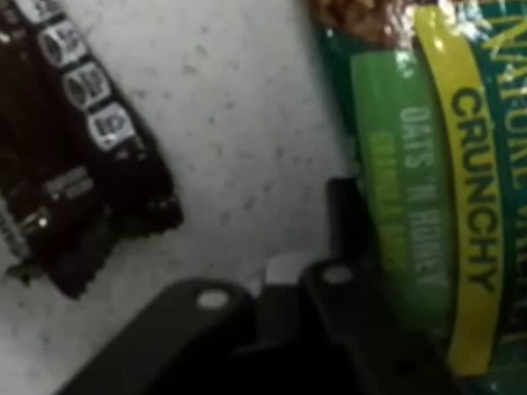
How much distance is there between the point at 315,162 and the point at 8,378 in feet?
0.27

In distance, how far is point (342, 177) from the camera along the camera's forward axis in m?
0.16

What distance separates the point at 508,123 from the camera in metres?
0.14

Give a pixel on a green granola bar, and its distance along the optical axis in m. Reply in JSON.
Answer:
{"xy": [417, 161], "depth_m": 0.145}

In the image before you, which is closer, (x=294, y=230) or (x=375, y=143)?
(x=375, y=143)

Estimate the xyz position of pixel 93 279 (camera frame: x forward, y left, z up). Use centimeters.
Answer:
(16.8, 3.3, -1.6)

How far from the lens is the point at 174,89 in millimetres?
172

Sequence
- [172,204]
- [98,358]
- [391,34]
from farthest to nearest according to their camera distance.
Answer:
1. [172,204]
2. [391,34]
3. [98,358]

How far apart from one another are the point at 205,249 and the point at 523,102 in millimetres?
72

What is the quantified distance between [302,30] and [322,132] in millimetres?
21

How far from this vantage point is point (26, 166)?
15.4 centimetres

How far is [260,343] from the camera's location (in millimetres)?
119

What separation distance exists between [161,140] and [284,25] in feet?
0.11

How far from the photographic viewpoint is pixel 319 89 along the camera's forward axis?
170 mm

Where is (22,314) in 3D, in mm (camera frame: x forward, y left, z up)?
(184, 51, -25)

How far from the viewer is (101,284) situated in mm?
182

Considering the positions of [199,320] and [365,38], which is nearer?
[199,320]

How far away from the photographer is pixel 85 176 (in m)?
0.16
